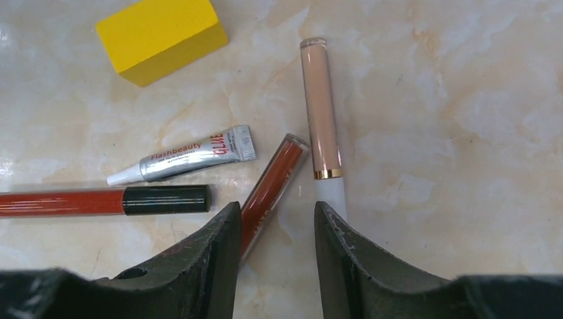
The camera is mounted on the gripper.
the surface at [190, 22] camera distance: 14 centimeters
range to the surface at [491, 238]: 16 centimeters
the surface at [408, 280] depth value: 7 centimeters
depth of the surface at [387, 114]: 16 centimeters
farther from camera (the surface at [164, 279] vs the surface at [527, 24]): the surface at [527, 24]
